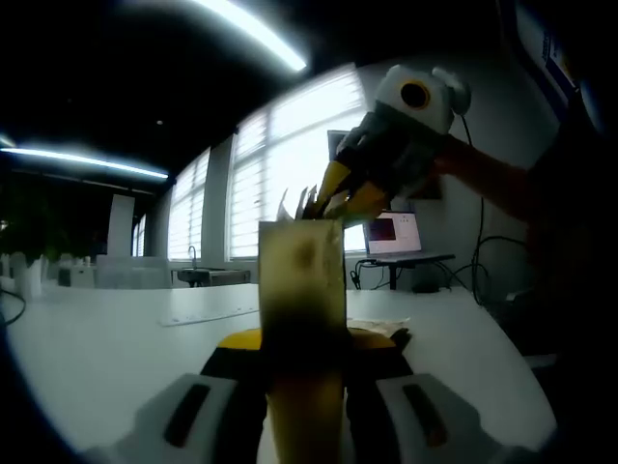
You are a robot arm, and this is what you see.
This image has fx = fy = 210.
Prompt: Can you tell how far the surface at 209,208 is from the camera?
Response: 277.4 centimeters.

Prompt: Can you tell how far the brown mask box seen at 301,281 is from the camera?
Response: 8.6 centimeters.

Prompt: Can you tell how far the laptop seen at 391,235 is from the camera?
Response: 103.3 centimeters.

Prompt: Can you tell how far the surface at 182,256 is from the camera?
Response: 331.1 centimeters.

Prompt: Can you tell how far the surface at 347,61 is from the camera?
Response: 158.5 centimeters.

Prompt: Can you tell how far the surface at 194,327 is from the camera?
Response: 34.4 centimeters.

